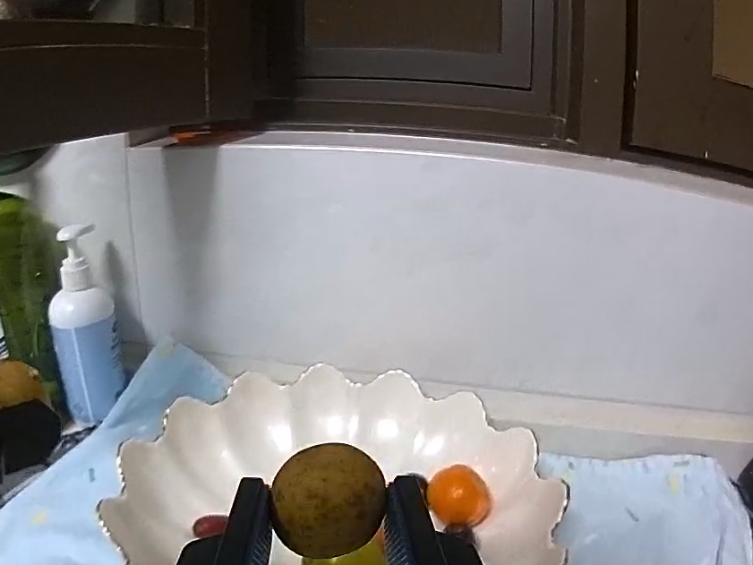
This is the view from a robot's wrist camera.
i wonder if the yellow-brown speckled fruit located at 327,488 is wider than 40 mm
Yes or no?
no
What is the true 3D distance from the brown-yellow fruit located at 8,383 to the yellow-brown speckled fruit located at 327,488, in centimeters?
About 9.5 cm, straight-line.
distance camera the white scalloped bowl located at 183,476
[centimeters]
Its depth is about 37.9 cm.
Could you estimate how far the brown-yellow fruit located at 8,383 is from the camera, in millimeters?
About 136 mm.
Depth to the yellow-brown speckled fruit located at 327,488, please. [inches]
Its depth is about 4.4 in.
